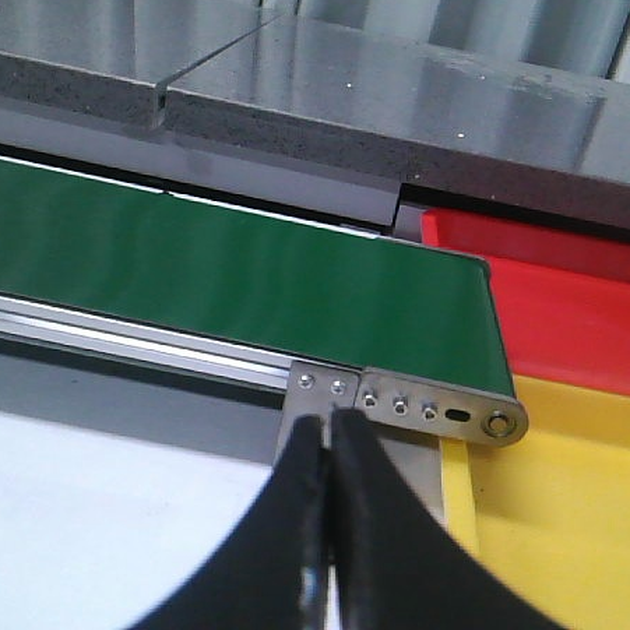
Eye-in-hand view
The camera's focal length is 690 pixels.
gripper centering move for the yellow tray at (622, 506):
right 155 mm and down 173 mm
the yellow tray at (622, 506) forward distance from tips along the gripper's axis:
207 mm
